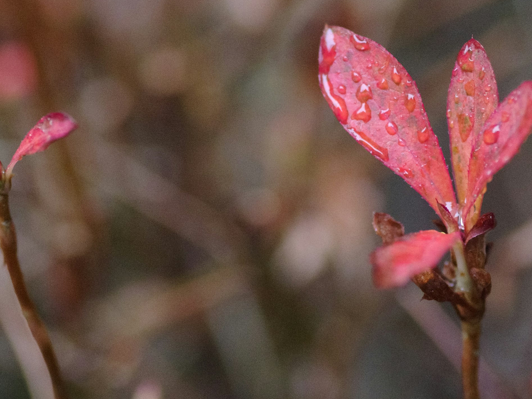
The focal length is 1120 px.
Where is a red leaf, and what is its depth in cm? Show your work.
Location: (382, 111)
Edges: (326, 28), (451, 204)
Span in the image = sqrt((451 - 326)^2 + (204 - 28)^2) = 216 px
Real span ≈ 2.8 cm
Depth = focal length * real span / span in the image = 1120 * 2.8 / 216 = 14.5 cm
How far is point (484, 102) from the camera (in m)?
0.14
